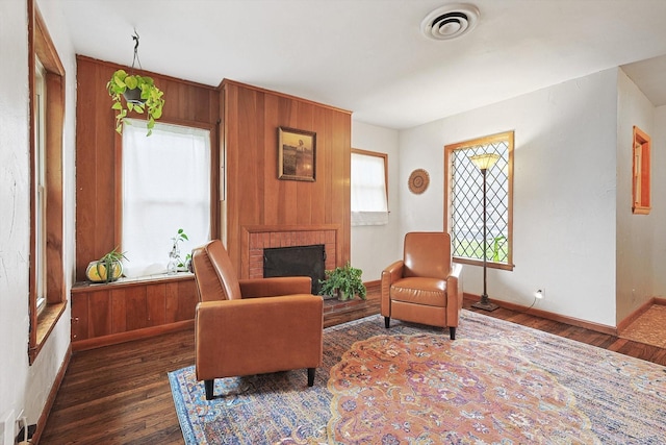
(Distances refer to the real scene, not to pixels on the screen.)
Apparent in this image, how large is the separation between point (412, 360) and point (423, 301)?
60 cm

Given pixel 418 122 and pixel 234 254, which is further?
pixel 418 122

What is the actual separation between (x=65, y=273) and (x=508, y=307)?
427 cm

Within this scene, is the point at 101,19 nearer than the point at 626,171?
Yes

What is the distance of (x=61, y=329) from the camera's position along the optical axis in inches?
82.4

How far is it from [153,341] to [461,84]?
12.9 feet

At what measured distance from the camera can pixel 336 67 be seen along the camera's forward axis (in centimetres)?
287

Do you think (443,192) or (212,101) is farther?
(443,192)

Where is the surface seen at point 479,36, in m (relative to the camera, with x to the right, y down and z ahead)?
(1.12, -1.43, 2.34)

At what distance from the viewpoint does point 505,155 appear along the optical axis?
12.5 ft

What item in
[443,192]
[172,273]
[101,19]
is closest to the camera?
[101,19]

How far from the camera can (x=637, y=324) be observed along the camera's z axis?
3113 millimetres

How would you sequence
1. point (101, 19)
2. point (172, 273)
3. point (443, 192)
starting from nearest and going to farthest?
point (101, 19) < point (172, 273) < point (443, 192)

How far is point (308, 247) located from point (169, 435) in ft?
7.77

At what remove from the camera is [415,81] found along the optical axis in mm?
3176

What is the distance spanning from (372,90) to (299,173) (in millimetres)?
1249

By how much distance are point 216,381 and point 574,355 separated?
2.70 m

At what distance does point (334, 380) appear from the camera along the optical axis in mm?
2006

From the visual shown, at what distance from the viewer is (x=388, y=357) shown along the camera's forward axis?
7.63 ft

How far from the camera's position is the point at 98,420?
1651mm

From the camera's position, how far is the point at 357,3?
6.51 feet

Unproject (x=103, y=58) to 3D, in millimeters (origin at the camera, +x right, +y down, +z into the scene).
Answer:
(-2047, -1458, 2711)

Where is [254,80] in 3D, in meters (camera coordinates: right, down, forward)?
(-0.81, -1.46, 3.13)
